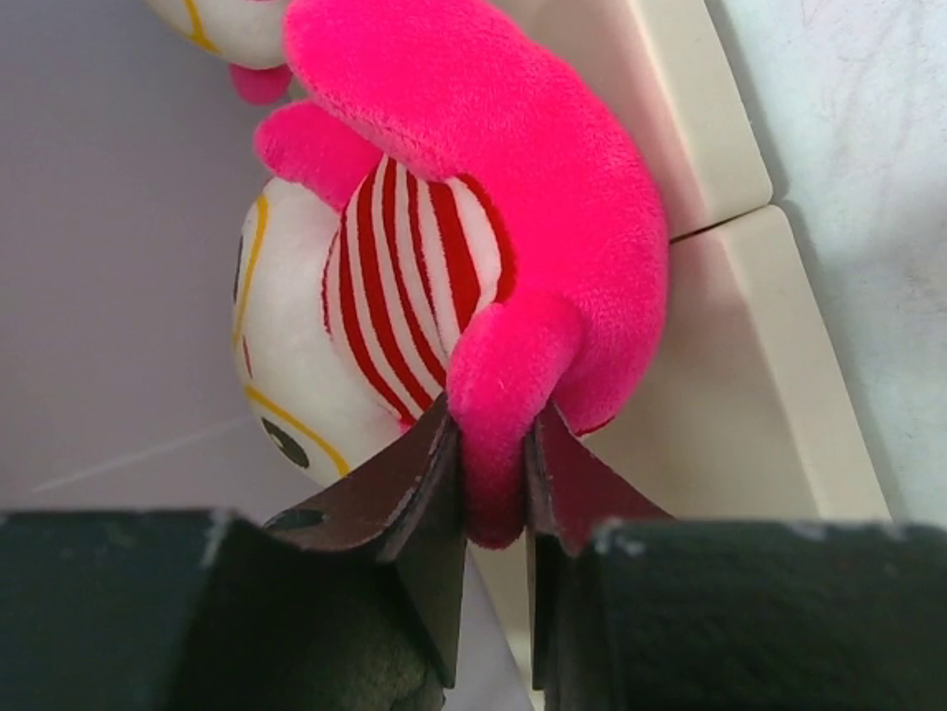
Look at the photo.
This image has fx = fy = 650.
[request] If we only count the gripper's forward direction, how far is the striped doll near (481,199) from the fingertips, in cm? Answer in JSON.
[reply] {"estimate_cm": 2.3}
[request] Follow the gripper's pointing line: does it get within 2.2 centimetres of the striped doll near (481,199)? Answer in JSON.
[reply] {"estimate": false}
